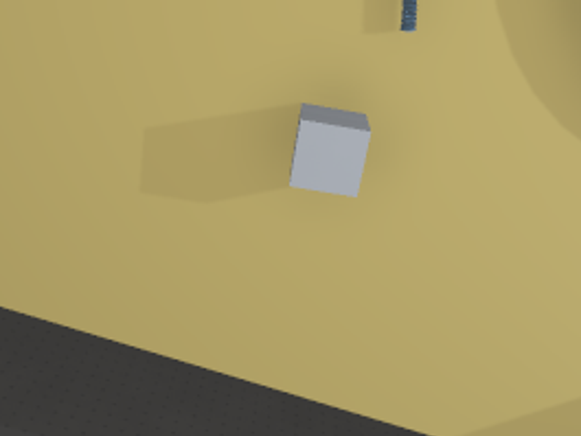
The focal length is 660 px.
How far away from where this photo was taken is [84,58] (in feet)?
1.122

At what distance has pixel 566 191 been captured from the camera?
362mm

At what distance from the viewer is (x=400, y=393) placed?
0.419 meters

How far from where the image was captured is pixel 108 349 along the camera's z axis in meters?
0.802

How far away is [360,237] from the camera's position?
377mm
